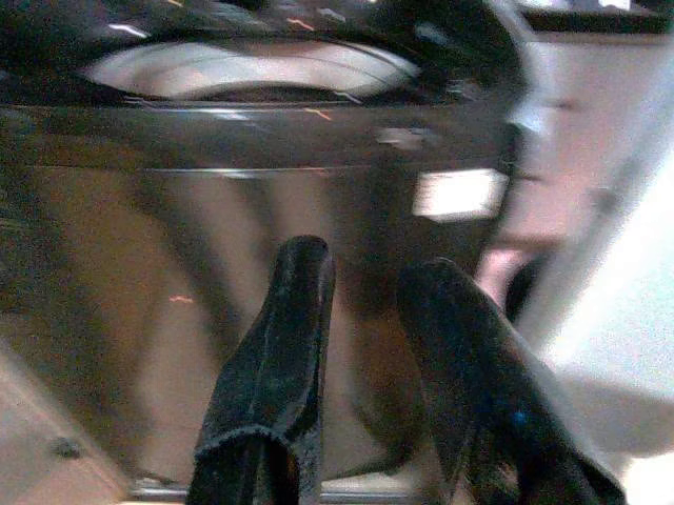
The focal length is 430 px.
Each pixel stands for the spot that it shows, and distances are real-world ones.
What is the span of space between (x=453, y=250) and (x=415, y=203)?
6.2 cm

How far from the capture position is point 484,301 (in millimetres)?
79

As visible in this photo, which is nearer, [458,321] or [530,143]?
[458,321]

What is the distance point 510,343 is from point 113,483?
2.997ft

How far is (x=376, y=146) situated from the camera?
0.318 meters

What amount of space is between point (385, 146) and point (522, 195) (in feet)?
0.422

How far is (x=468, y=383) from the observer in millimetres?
63

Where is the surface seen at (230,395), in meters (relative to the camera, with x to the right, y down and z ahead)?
(-0.015, 0.021, 0.061)

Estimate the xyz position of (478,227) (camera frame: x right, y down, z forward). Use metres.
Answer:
(0.120, -0.017, 0.362)

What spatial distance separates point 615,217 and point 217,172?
31.0 centimetres

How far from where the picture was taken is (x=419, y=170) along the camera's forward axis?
32.9cm

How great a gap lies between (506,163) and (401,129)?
0.090 meters

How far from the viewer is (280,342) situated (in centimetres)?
6.5

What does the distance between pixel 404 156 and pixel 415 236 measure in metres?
0.075

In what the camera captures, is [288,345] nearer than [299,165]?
Yes

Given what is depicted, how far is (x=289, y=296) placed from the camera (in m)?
0.076

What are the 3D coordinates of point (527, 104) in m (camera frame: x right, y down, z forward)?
(0.142, -0.107, 0.317)

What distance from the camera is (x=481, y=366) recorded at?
6.3 centimetres

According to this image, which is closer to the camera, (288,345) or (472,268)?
(288,345)

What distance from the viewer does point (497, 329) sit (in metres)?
0.070

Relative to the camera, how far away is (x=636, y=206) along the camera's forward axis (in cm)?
31.0
